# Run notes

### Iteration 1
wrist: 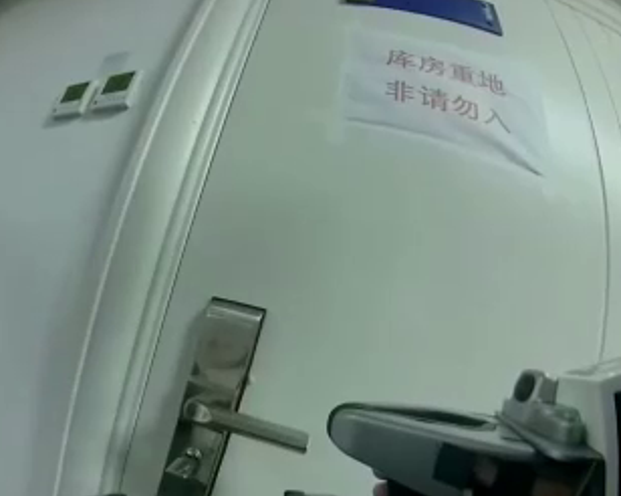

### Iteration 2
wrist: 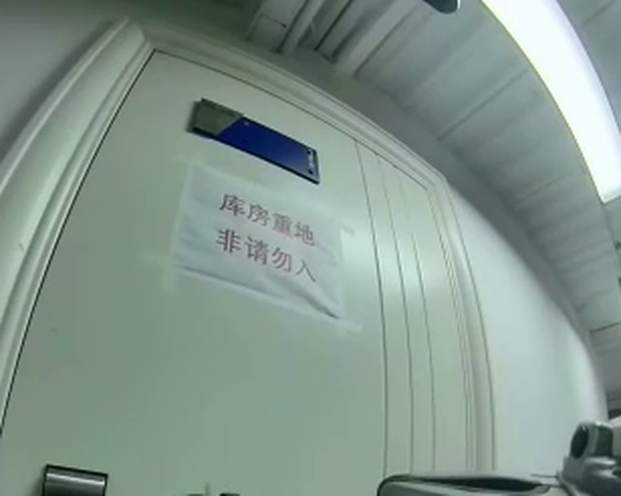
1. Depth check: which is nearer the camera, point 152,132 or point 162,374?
Point 162,374.
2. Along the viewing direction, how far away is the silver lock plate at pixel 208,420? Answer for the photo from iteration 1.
Roughly 284 millimetres.
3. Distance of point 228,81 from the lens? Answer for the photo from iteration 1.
Roughly 479 millimetres.
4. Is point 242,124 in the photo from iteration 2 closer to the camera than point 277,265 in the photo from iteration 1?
No.
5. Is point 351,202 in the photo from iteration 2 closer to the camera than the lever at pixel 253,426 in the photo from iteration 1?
No.
